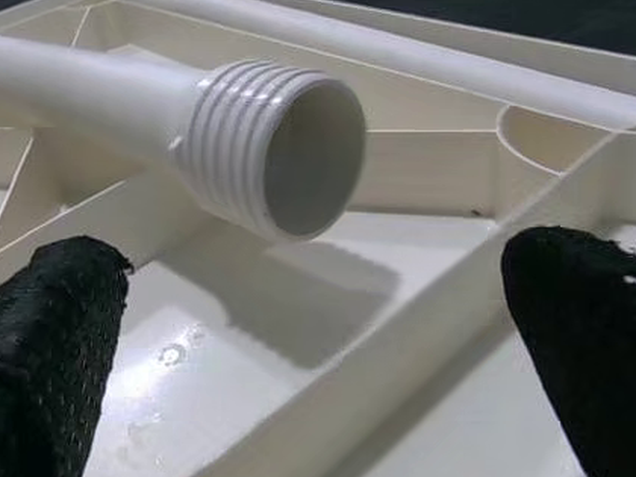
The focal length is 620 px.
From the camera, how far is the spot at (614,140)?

about 165 millimeters

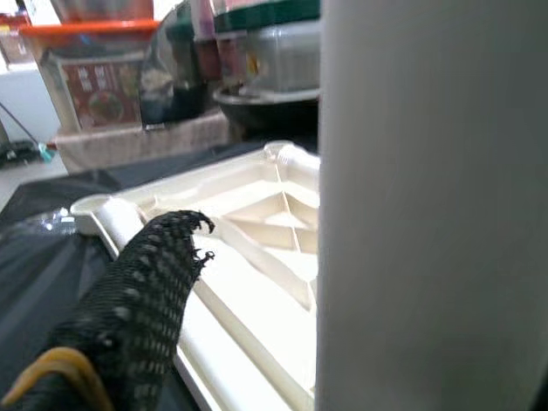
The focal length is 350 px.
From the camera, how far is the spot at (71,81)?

about 932 millimeters

